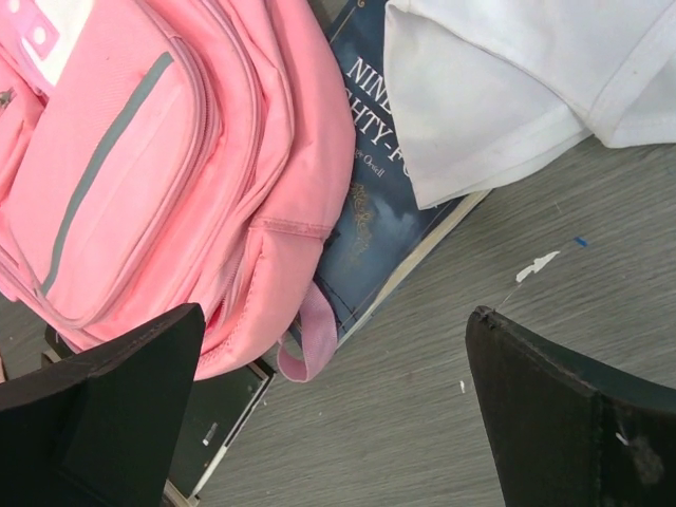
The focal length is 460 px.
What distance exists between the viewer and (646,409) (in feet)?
0.209

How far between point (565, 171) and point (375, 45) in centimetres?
13.2

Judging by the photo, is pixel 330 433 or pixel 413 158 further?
pixel 330 433

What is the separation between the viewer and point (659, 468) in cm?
6.0

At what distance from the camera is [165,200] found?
10.59 inches

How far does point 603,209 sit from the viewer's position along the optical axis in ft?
0.818

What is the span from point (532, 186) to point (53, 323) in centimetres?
37.0

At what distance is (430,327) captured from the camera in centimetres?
29.9

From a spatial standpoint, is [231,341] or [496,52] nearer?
[496,52]

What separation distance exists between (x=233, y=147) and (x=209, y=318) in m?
0.101

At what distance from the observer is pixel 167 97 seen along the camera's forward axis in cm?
26.5

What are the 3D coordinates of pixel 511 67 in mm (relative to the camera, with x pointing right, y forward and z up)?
(89, 232, 95)

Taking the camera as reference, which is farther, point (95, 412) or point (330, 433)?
point (330, 433)

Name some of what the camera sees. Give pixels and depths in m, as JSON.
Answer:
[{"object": "dark blue book", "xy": [378, 232], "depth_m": 0.280}]

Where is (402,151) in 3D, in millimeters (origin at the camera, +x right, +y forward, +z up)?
(37, 263, 59)

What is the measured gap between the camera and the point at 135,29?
28.2 centimetres

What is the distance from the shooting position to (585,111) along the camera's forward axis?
212 mm

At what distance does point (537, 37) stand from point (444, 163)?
0.074 metres
